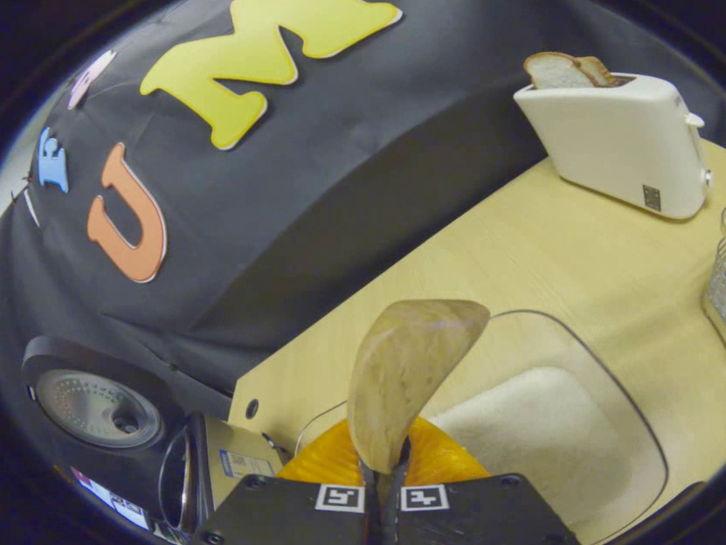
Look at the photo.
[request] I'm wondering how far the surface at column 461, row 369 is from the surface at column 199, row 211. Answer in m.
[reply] 0.469 m
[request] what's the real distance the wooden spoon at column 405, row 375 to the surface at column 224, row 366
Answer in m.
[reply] 0.753 m
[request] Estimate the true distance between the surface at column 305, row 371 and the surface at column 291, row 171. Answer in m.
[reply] 0.363 m
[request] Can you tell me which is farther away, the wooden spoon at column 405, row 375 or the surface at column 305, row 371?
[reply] The surface at column 305, row 371
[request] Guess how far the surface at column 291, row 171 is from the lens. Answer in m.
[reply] 0.363 m
